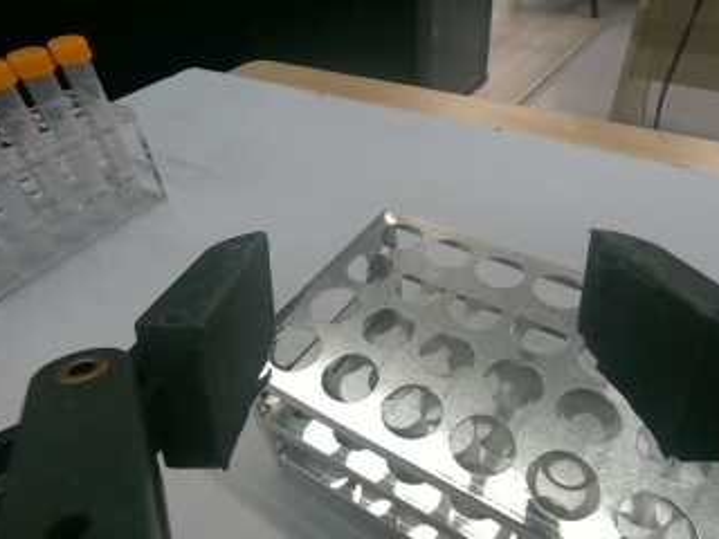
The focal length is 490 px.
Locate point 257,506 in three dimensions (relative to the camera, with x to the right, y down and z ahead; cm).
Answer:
(-4.2, 9.8, 20.5)

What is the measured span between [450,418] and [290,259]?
0.653 ft

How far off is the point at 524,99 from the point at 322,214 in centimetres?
201.2

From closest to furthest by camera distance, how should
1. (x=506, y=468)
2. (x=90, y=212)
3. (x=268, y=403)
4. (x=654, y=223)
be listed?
(x=506, y=468) → (x=268, y=403) → (x=654, y=223) → (x=90, y=212)

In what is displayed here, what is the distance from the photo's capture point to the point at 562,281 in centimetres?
18.1

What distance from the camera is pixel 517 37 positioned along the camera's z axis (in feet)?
8.940

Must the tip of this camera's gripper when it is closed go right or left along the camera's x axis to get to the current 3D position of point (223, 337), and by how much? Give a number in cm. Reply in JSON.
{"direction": "left", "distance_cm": 3.8}

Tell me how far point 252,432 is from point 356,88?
0.450 metres

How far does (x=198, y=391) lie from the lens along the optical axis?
0.072 m

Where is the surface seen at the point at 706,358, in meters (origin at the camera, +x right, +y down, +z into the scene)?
(0.051, 0.013, 0.067)

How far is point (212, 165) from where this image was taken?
42.7cm

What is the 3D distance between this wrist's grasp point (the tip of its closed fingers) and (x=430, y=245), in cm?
9.5

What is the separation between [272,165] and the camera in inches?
16.42

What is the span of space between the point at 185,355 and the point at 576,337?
5.22 inches

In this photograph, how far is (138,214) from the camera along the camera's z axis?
37.8cm

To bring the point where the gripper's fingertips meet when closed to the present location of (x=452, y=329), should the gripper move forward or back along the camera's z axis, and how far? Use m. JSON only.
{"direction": "forward", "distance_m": 0.057}

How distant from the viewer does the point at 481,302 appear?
0.578 feet

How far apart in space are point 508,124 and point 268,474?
399mm

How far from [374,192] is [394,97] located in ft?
0.718

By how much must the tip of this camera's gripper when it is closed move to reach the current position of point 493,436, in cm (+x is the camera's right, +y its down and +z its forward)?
(2.2, 4.2, 2.7)

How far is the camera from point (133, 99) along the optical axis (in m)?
0.552

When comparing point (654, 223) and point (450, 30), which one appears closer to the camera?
point (654, 223)

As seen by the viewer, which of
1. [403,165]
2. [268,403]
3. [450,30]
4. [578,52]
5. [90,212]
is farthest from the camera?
[578,52]

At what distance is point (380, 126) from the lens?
456mm

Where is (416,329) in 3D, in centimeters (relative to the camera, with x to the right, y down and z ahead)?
(2.0, 2.1, 17.0)

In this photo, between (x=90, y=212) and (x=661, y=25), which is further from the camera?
(x=661, y=25)

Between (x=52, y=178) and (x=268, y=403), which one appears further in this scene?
(x=52, y=178)
